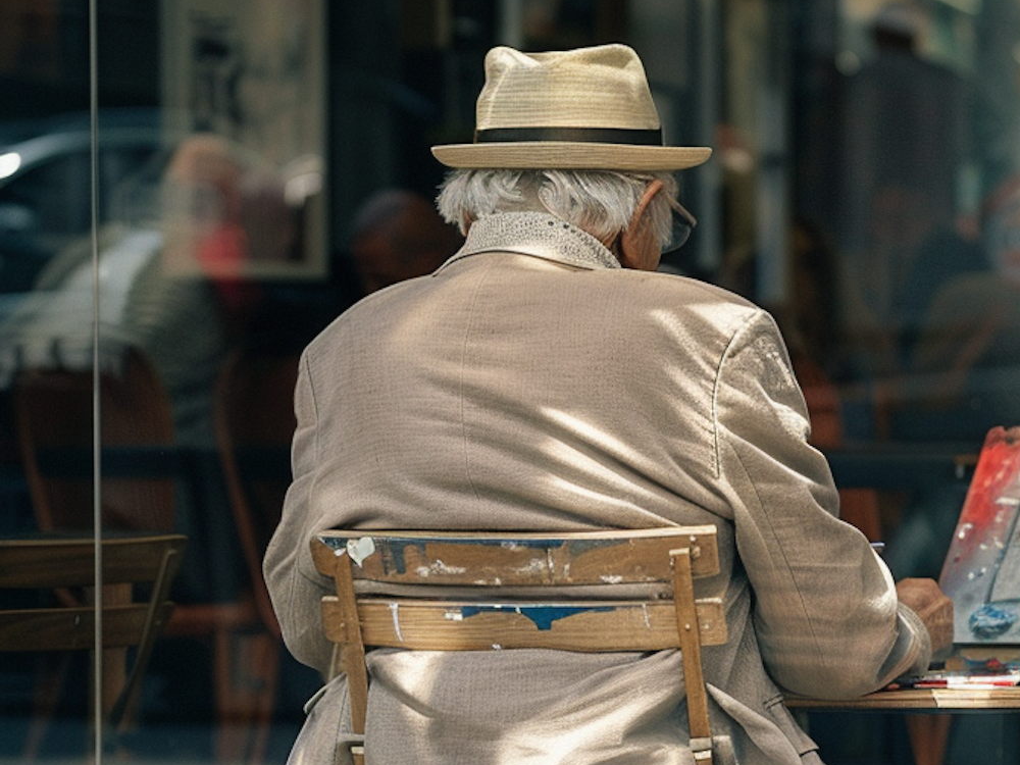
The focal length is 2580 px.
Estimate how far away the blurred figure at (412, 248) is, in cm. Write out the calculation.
Opposite edges: (356, 272), (460, 237)
True size ≈ 28.0 cm
Apparent size = √((460 - 356)² + (272 - 237)²) = 110 px
Depth = focal length × true size / apparent size = 2580 × 28.0 / 110 = 656.7 cm
